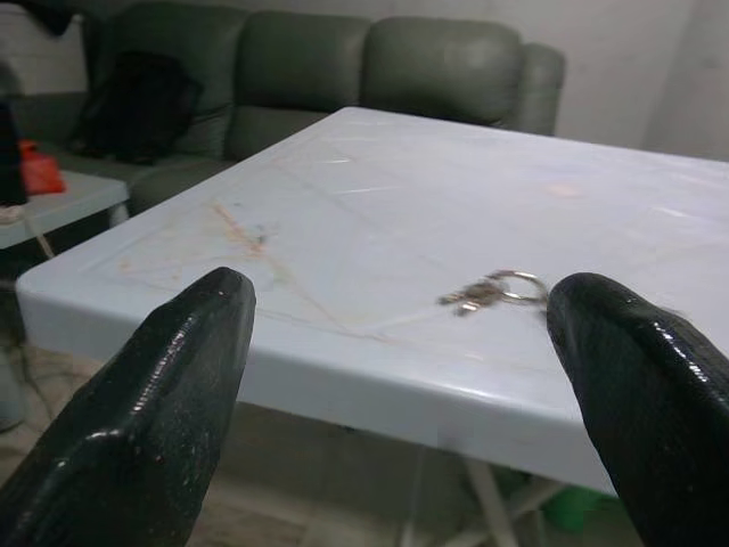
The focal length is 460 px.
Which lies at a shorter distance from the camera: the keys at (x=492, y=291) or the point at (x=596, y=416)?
The point at (x=596, y=416)
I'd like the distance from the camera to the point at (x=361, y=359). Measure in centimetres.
22.4 cm
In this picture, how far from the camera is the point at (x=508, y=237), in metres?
0.375 m
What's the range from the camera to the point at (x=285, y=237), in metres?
0.339 m
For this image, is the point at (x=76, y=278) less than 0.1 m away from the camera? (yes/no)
No
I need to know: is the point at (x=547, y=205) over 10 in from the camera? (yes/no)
Yes
